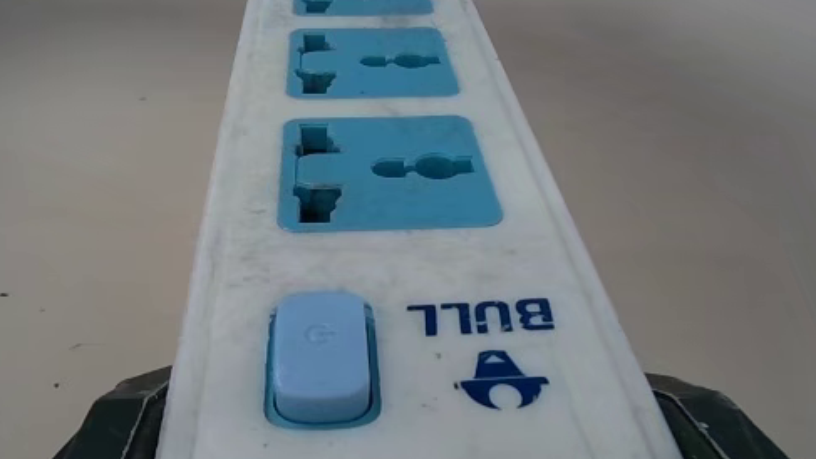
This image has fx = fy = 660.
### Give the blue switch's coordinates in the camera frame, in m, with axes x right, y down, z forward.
(-0.002, 0.004, 0.070)

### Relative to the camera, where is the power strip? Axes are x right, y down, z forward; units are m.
(0.008, 0.011, 0.069)

